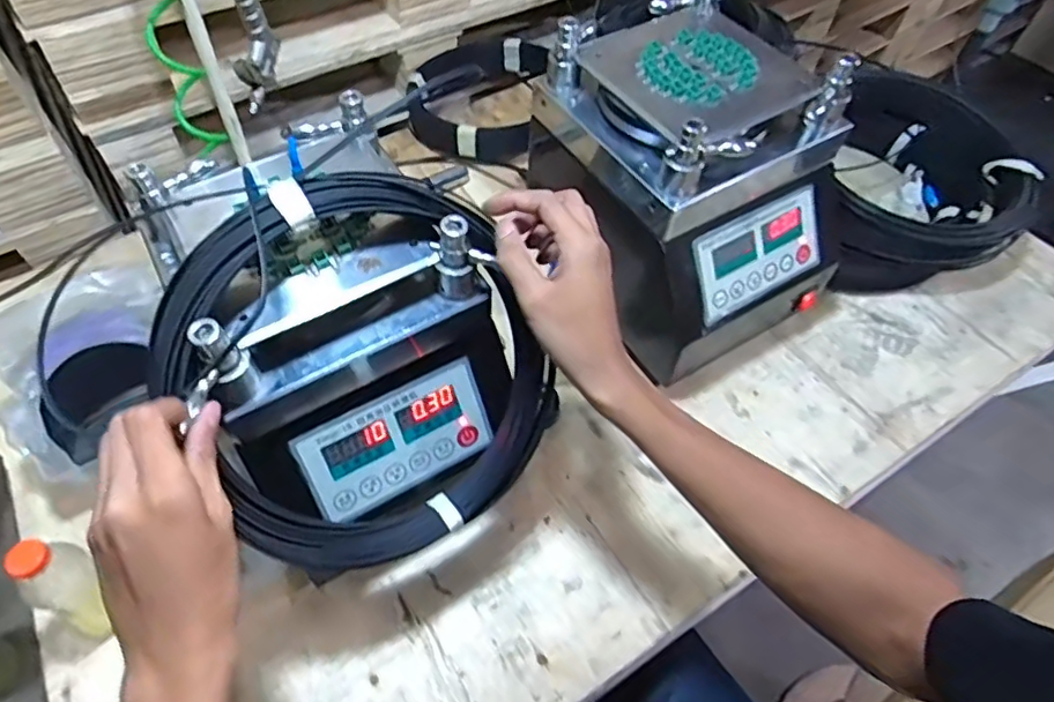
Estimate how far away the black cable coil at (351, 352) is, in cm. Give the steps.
Endpoints: (259, 195), (464, 523)
Real span ≈ 28.3 cm
Span in pixels = √((464 − 259)² + (523 − 195)²) = 387 px
Focal length ≈ 650 px
Depth = focal length × real span ÷ span in pixels = 650 × 28.3 ÷ 387 = 47.5 cm
